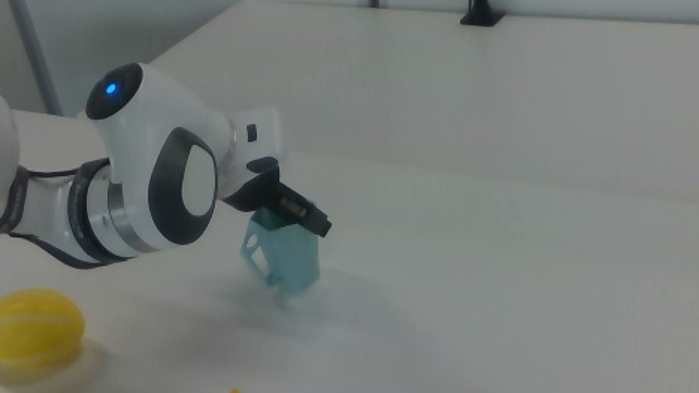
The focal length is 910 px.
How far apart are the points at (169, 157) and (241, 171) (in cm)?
11.5
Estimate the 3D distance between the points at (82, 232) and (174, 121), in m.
0.138
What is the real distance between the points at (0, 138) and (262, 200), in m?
0.381
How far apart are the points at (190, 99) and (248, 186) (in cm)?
13.2
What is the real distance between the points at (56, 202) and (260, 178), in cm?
22.3
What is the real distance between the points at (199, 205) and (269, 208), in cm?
19.4
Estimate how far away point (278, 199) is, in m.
1.029
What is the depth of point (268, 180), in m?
1.008
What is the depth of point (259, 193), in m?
1.006
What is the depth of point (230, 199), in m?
0.999
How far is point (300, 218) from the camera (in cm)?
102.6
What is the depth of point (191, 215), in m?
0.855
